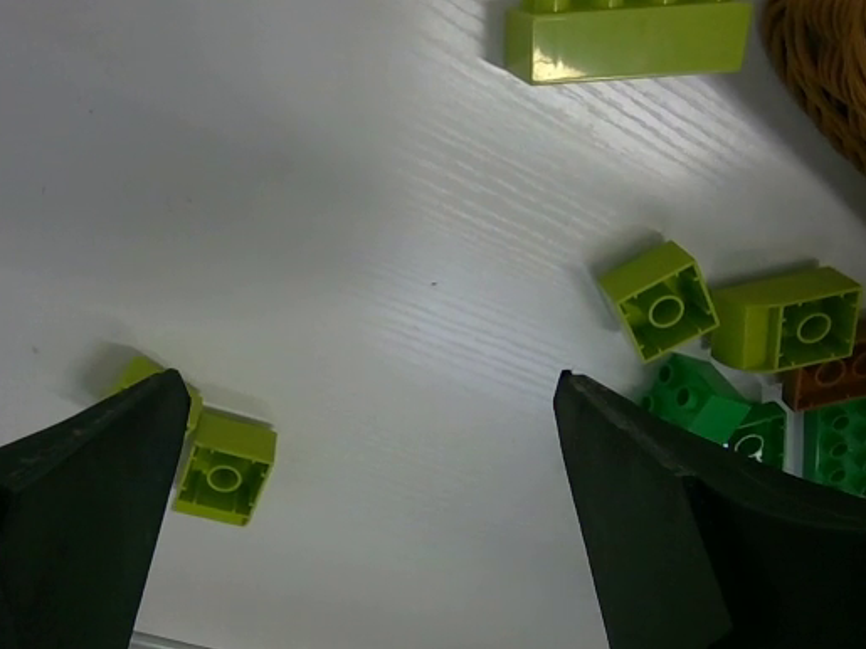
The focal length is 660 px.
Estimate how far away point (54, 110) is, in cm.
20.7
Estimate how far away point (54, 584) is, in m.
0.09
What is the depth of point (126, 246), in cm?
22.9
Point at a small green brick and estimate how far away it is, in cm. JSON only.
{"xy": [658, 293], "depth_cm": 23.7}
